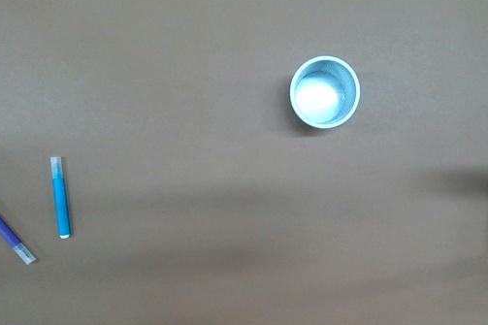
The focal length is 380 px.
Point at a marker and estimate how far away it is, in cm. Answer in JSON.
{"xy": [56, 161], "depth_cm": 58.9}
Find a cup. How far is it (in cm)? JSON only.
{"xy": [323, 84], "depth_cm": 56.4}
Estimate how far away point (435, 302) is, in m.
0.639
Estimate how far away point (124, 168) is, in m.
0.596
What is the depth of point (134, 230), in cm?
61.6
